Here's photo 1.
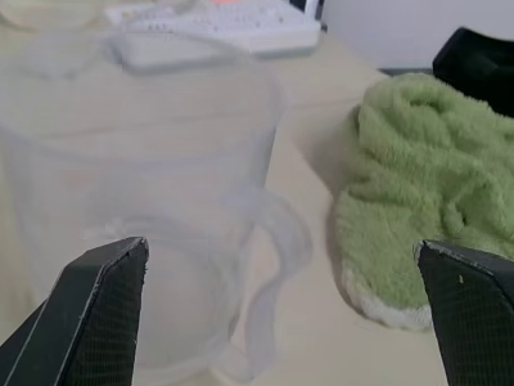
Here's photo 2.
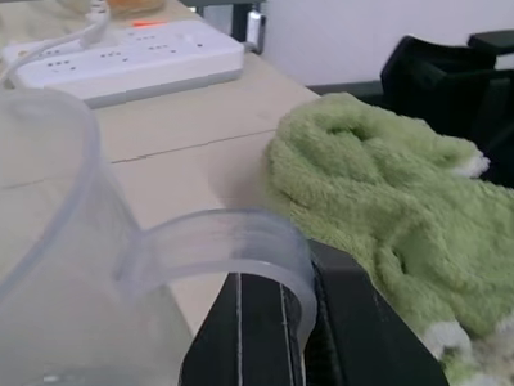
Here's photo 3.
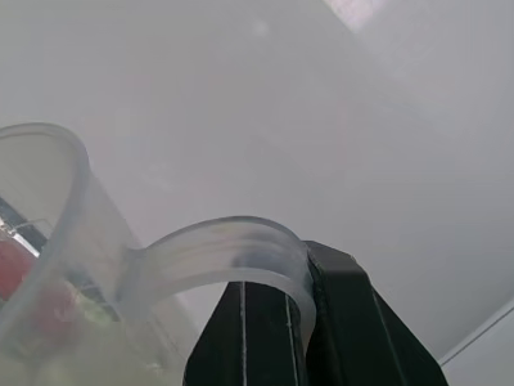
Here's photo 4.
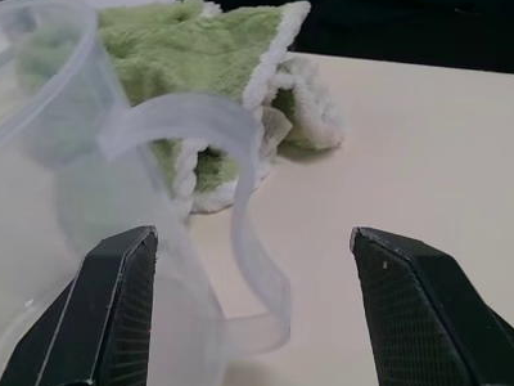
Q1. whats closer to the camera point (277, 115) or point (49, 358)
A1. Point (49, 358)

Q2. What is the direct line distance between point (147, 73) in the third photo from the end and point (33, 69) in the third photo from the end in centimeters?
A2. 8.7 centimeters

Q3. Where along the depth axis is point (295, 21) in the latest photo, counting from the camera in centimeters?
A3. 23.4 centimeters

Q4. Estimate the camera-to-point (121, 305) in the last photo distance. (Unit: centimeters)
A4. 6.8 centimeters

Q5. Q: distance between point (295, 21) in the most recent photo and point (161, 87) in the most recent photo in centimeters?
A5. 6.8 centimeters

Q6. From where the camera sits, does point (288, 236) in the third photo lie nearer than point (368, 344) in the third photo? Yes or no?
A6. No

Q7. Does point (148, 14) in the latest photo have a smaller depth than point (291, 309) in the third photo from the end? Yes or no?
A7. No

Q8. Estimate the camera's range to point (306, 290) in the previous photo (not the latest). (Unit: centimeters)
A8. 7.5 centimeters

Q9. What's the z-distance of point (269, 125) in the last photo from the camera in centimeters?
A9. 22.9 centimeters

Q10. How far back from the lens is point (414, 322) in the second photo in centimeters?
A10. 19.9 centimeters

